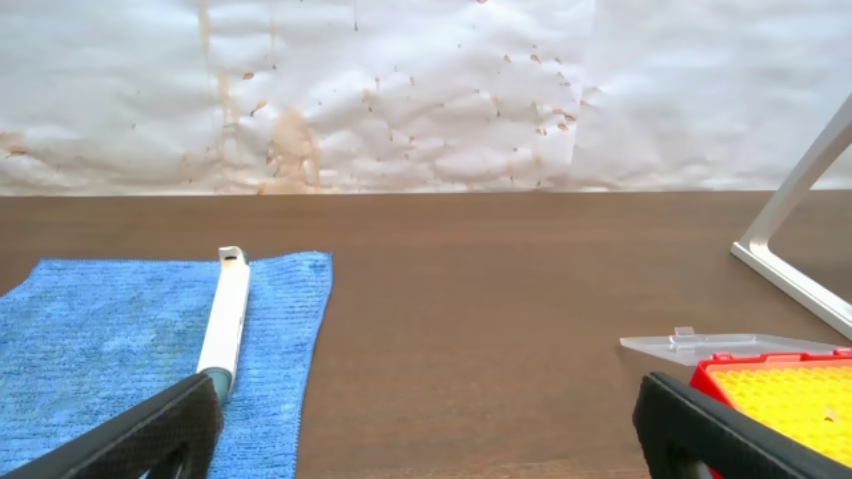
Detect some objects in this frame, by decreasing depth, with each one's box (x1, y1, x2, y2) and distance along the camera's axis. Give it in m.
1. white metal stand: [732, 96, 852, 339], 0.465 m
2. clear plastic lid: [620, 327, 841, 366], 0.348 m
3. blue cloth: [0, 253, 333, 478], 0.341 m
4. red and yellow box: [691, 350, 852, 467], 0.273 m

